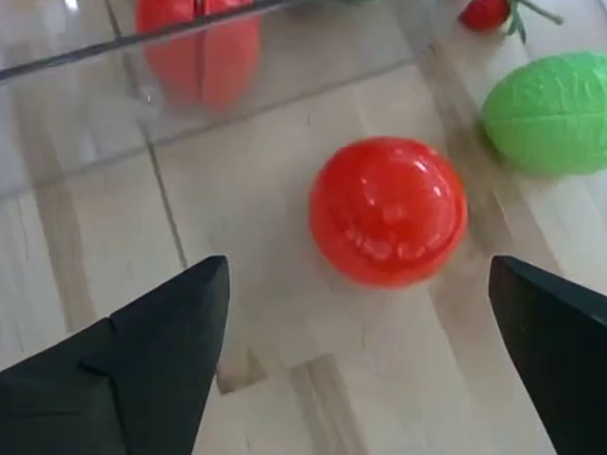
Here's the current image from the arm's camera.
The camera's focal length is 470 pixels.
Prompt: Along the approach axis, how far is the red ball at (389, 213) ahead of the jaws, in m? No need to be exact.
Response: 0.04 meters ahead.

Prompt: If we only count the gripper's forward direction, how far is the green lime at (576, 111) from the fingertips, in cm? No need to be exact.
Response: Around 7 centimeters forward.

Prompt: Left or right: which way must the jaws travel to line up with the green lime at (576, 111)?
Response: Looks like right.

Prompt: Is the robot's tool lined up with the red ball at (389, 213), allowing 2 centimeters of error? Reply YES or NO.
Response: YES

